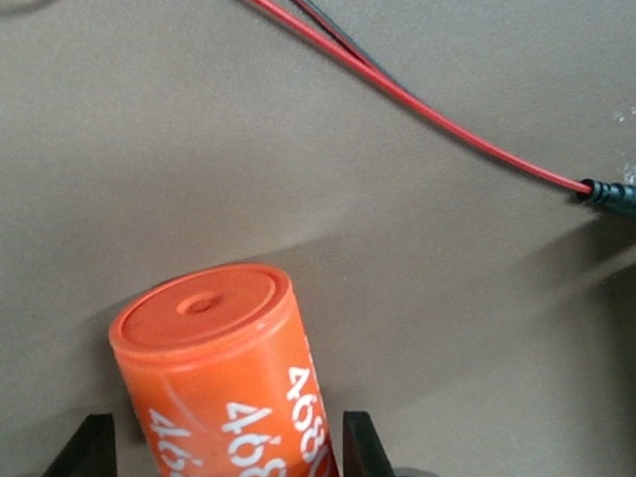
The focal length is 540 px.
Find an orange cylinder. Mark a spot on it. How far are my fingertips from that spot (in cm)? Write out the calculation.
Where the fingertips would meet: at (230, 436), depth ≈ 16.4 cm
Orange cylinder: at (211, 348), depth ≈ 11.7 cm
Ahead = object depth - fingertip depth = 11.7 - 16.4 = -4.7 cm
Right of the fingertips ≈ -0.1 cm
Down from the fingertips ≈ -3.7 cm
Distance = √(ahead² + right² + down²) = √((-4.7)² + (-0.1)² + (-3.7)²) = 6.0 cm
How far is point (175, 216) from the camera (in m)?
0.149
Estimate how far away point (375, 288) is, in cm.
16.5
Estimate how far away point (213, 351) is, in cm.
11.7
